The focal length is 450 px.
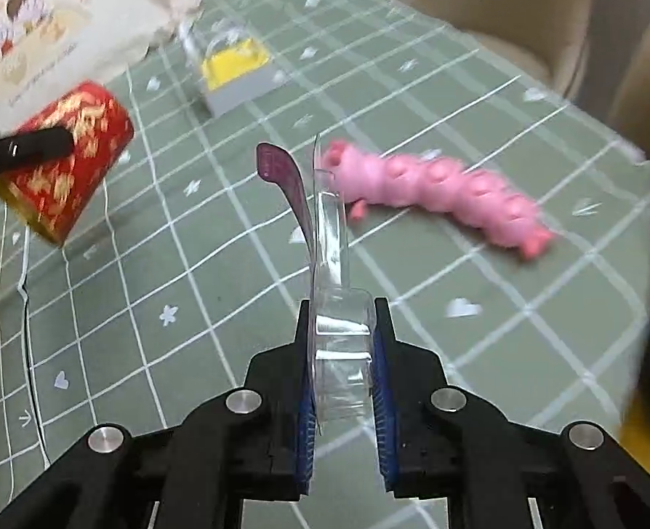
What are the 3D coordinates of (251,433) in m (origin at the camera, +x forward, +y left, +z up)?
(0.078, 0.013, -0.031)

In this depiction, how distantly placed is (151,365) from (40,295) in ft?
0.47

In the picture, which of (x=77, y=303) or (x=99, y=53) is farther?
(x=99, y=53)

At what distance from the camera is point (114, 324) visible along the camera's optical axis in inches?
11.13

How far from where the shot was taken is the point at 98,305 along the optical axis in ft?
0.97

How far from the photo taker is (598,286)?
0.21m

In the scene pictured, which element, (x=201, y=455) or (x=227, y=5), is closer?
(x=201, y=455)

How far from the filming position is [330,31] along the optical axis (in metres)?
0.40

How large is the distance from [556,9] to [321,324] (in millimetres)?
837

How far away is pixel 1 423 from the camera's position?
0.857 feet

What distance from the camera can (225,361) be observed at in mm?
248

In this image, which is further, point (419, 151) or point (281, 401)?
point (419, 151)

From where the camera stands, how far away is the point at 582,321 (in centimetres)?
20.3

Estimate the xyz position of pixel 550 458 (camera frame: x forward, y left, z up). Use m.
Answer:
(0.068, -0.039, -0.036)

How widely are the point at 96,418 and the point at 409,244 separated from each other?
0.732 feet

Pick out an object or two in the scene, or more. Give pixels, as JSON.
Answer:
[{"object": "clear plastic package", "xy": [333, 296]}]

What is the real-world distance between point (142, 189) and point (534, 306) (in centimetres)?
30.1

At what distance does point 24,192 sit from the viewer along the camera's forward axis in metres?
0.19
